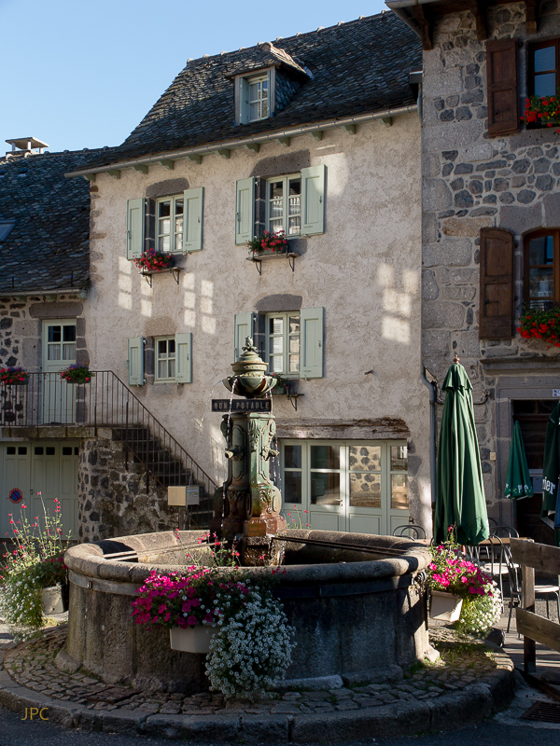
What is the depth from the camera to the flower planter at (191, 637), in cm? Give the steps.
Edge pixels: (169, 632), (218, 632)
True size parallel to the image plane ≈ 30.6 cm
Apparent size = 218 - 169 = 49 px
Focal length ≈ 800 px
Depth = focal length * true size / apparent size = 800 * 30.6 / 49 = 499.6 cm
